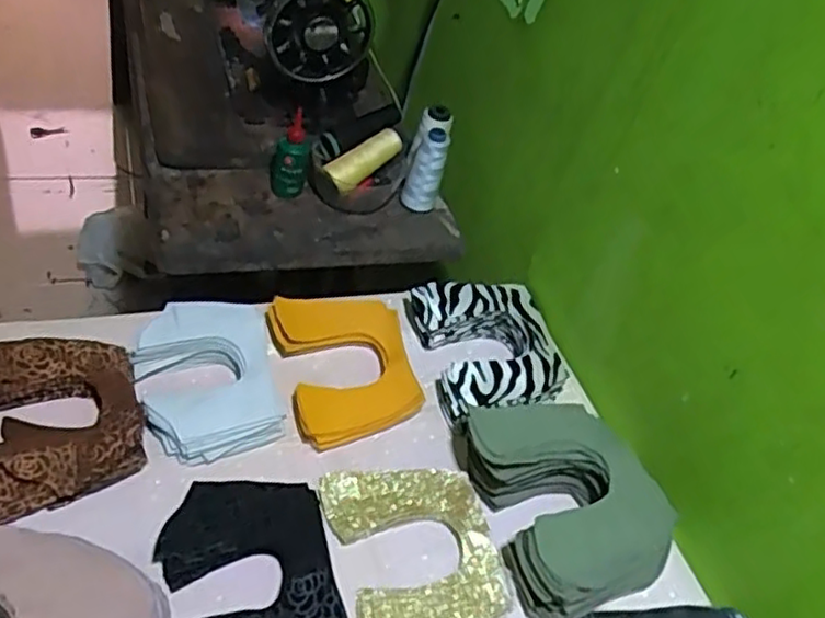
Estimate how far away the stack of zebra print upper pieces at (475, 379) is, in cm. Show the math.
Opposite edges: (461, 281), (507, 406)
True span ≈ 13.7 cm
Span in the image = sqrt((507 - 461)^2 + (406 - 281)^2) = 133 px
Focal length ≈ 740 px
Depth = focal length * true span / span in the image = 740 * 13.7 / 133 = 76.2 cm
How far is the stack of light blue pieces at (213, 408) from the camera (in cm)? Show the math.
Opposite edges: (208, 301), (208, 463)
True span ≈ 15.1 cm
Span in the image = 463 - 301 = 162 px
Depth = focal length * true span / span in the image = 740 * 15.1 / 162 = 69.0 cm
